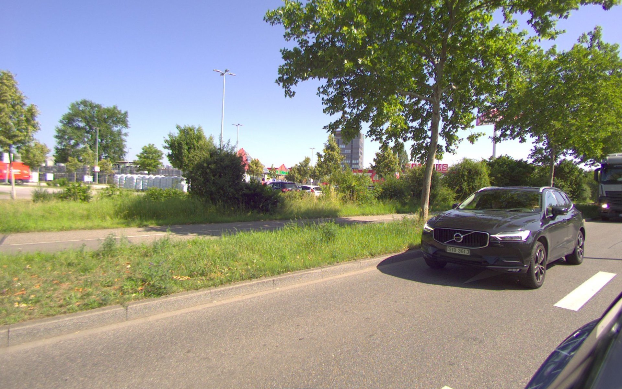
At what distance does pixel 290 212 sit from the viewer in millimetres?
15634

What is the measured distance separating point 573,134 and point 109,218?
83.1 feet

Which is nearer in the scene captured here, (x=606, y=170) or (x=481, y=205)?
(x=481, y=205)

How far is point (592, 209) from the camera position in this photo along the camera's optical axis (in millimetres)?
19368

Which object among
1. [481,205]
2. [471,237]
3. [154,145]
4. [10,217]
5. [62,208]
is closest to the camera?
[471,237]

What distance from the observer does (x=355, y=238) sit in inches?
297

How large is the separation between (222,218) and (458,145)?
9.87m

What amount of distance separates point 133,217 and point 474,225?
11320 mm

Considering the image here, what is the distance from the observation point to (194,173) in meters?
14.7

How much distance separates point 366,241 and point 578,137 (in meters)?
24.5

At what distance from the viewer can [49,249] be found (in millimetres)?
7120

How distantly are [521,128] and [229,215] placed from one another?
65.9 ft

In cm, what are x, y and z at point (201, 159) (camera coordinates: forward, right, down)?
(1475, -484, -137)

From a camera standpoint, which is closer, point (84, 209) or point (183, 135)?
point (84, 209)

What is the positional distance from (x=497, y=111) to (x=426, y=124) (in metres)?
10.8

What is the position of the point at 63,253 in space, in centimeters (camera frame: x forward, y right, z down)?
(622, -471, 116)

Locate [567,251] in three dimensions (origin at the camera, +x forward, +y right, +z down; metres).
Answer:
(5.95, 4.82, 1.08)

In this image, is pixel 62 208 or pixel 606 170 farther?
pixel 606 170

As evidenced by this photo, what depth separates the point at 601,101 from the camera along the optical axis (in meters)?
17.1

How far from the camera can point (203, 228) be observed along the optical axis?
36.0ft

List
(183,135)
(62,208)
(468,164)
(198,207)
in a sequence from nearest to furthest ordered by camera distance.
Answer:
(62,208), (198,207), (468,164), (183,135)

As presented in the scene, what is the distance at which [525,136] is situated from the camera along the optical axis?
22928mm

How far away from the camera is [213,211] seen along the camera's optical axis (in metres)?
14.0
